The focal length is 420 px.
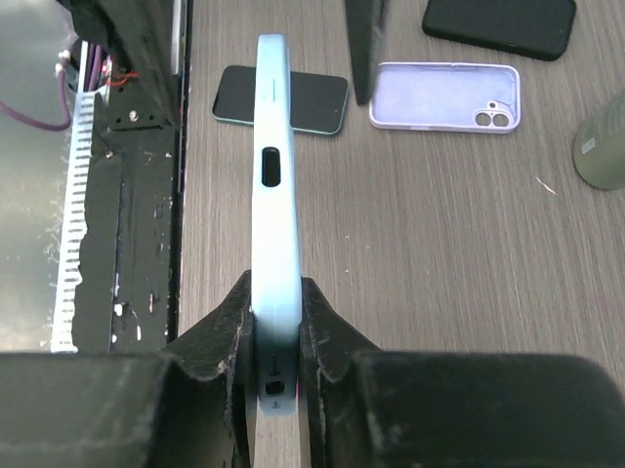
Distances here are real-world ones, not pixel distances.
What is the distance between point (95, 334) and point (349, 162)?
12.64 inches

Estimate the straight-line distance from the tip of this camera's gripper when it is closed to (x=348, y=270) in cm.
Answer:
28.1

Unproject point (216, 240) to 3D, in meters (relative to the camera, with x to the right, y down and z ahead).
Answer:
(-0.102, 0.007, 0.441)

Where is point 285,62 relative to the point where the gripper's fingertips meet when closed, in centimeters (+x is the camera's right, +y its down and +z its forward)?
(0.2, -8.3, 1.2)

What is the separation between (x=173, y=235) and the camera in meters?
0.448

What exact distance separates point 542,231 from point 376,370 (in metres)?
0.444

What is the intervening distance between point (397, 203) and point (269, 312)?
0.351 metres

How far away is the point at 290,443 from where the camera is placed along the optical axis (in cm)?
39.2

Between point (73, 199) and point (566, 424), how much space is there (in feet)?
1.703

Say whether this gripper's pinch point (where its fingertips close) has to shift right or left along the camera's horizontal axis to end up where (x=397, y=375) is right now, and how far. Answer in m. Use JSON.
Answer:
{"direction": "right", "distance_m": 0.019}

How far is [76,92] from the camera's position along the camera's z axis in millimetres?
495

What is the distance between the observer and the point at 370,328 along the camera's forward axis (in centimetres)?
41.2

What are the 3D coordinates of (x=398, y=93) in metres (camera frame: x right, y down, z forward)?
(0.092, -0.153, 0.462)

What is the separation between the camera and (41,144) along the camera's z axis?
1.572 feet

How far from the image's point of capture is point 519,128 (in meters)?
0.448

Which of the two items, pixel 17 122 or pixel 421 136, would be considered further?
pixel 17 122

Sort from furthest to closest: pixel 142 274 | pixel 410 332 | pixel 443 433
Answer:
pixel 142 274 > pixel 410 332 > pixel 443 433

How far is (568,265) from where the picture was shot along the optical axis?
413 mm

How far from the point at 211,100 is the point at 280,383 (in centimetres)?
42.6

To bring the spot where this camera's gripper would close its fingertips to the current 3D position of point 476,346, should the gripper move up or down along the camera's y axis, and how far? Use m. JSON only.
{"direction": "down", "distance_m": 0.088}

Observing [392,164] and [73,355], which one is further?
[392,164]

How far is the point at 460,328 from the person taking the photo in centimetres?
40.6

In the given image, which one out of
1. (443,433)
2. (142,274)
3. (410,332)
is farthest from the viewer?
(142,274)

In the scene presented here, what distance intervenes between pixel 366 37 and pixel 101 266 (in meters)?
0.387

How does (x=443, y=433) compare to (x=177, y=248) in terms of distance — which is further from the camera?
(x=177, y=248)

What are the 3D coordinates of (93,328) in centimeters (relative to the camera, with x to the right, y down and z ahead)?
(-22.9, 9.8, 42.5)

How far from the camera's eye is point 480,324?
1.332ft
